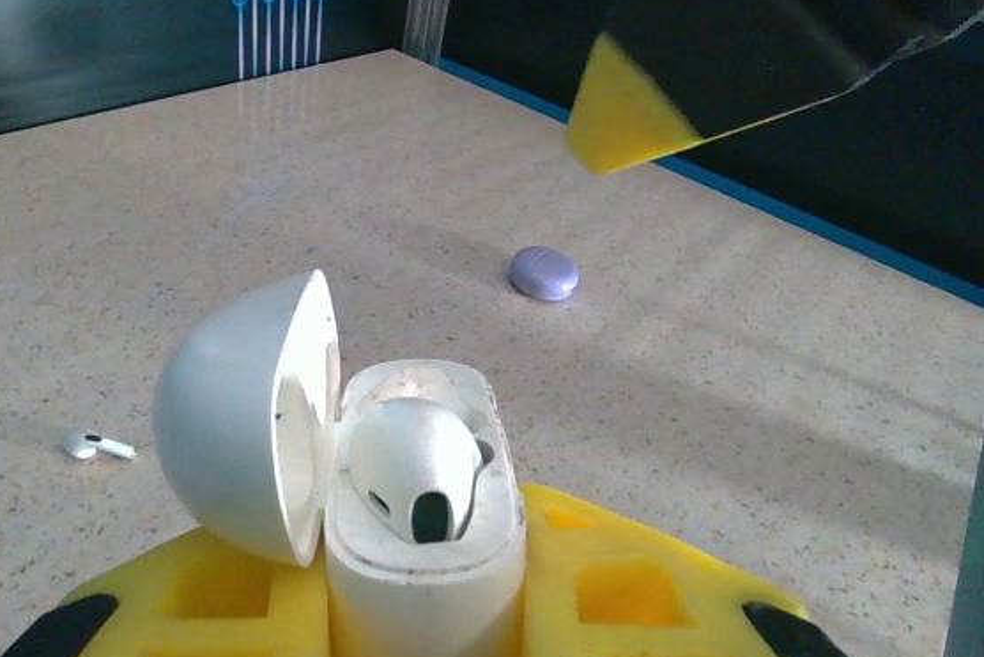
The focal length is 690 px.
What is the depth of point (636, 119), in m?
0.166
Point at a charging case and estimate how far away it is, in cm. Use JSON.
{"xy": [422, 565], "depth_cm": 6.1}
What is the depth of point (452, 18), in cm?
89.8
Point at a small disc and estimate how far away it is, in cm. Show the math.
Position in the image: (542, 275)
Edge pixels: (508, 274), (579, 274)
Size in pixels = 579 - 508 = 71 px
Physical size: about 5.0 cm
Distance = focal length * physical size / size in pixels = 690 * 5.0 / 71 = 48.6 cm
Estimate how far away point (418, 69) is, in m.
0.849
